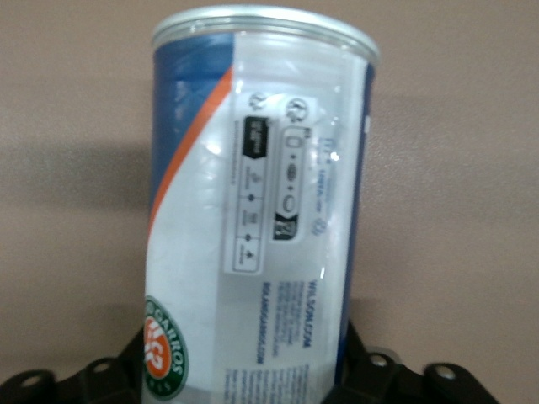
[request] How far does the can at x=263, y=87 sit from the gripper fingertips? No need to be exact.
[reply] 0.12 meters in a straight line.
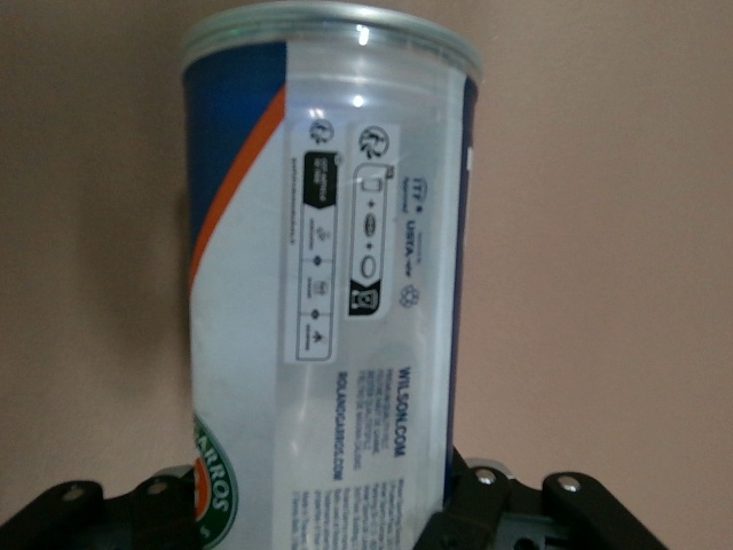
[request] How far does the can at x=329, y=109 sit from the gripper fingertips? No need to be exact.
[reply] 0.12 meters in a straight line.
